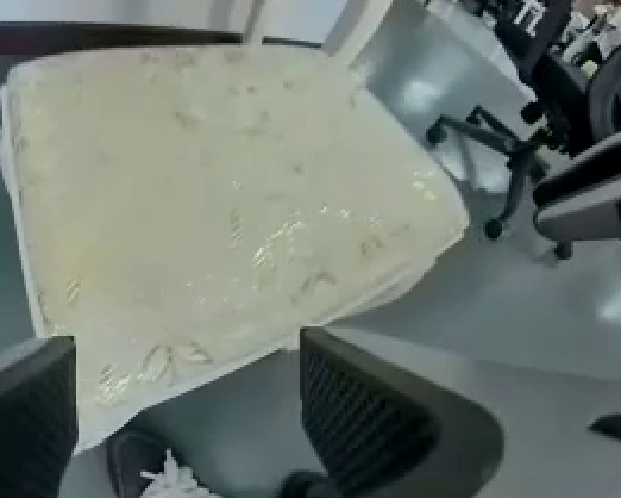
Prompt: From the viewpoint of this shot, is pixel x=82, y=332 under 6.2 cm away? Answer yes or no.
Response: No.

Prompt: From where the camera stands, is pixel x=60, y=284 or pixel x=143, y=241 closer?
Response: Pixel x=60, y=284 is closest.

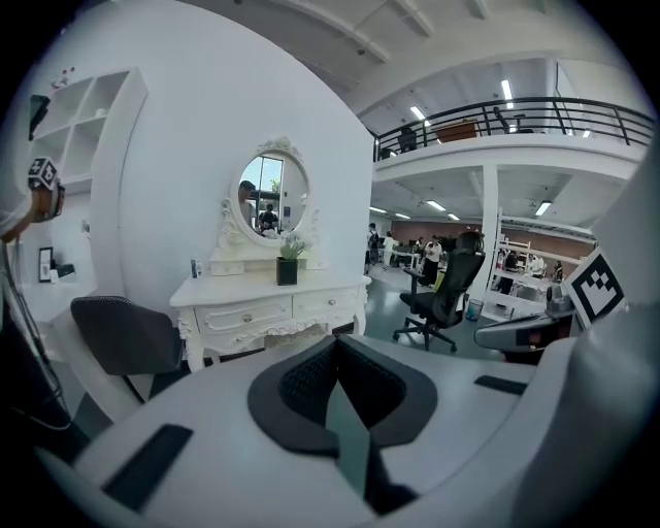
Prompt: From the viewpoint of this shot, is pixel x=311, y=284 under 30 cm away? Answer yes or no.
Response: No.

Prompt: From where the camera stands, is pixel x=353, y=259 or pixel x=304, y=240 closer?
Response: Pixel x=304, y=240 is closest.

